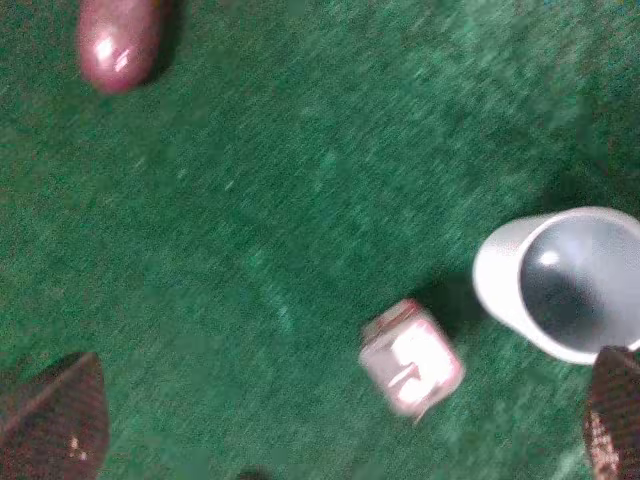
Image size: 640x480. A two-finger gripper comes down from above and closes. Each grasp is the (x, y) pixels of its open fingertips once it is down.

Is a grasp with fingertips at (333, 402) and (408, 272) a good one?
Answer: No

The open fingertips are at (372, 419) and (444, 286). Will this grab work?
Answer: Yes

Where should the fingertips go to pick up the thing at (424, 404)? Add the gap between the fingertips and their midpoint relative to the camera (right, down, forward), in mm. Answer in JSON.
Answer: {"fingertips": [[363, 389], [454, 320]], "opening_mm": 65, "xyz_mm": [51, 66, 345]}

